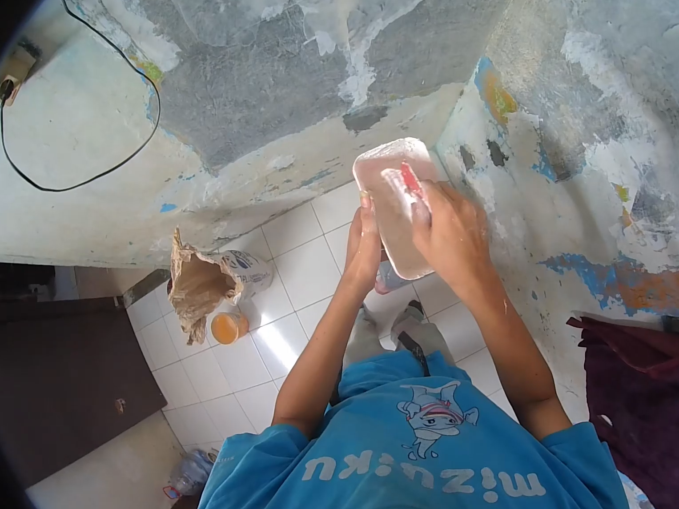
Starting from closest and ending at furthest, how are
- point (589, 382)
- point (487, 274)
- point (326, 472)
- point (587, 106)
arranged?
1. point (326, 472)
2. point (487, 274)
3. point (587, 106)
4. point (589, 382)

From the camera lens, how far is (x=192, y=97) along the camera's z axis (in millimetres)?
449

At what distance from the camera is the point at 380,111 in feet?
2.710

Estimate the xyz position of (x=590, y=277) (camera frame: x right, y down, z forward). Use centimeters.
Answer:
(72.8, 6.5, 54.8)

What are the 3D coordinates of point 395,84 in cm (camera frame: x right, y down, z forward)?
(15.1, -51.1, 69.1)

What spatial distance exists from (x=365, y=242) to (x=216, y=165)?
0.621 meters

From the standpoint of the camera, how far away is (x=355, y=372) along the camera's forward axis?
1.667 ft

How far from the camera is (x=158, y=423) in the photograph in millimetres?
1305

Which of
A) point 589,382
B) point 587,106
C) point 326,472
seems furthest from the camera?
point 589,382

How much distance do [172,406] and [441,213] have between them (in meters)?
1.953

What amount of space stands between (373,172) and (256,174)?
639 mm

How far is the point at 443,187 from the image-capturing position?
286 millimetres

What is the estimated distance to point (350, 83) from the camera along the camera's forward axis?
2.071 ft

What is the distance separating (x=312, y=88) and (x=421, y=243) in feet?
1.757

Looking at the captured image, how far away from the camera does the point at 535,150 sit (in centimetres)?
60.7

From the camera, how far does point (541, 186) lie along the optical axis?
64.7cm

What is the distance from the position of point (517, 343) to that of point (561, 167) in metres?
0.583

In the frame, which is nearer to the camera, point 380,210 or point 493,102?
point 380,210

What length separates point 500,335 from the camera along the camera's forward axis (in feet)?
0.900

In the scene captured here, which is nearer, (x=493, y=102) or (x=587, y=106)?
(x=587, y=106)

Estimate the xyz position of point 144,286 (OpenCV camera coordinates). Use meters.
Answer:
(-1.375, 0.210, 1.544)

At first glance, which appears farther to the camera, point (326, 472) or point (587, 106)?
point (587, 106)

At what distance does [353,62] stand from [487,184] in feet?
2.442
